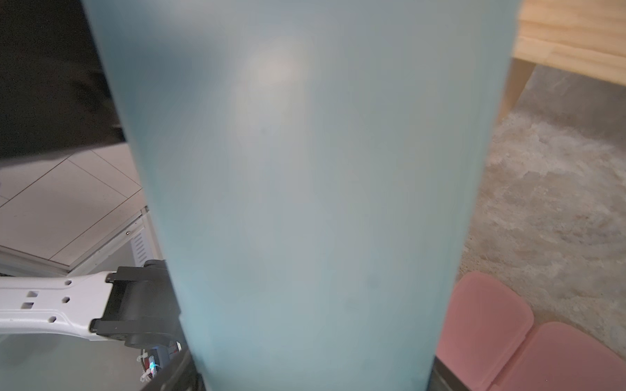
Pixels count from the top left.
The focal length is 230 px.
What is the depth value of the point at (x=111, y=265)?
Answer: 18.6 inches
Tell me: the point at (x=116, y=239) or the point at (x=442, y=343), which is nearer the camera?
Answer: The point at (x=442, y=343)
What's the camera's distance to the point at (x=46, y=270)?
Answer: 18.4 inches
